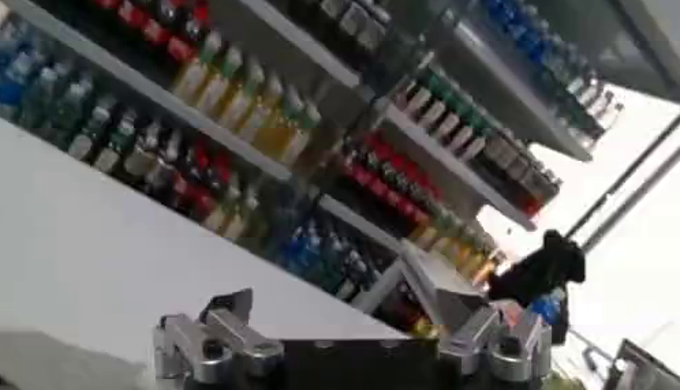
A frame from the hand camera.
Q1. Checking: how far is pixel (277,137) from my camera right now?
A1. 1.37 m

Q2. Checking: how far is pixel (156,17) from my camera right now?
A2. 1.14 m

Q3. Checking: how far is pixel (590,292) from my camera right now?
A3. 2.84 m

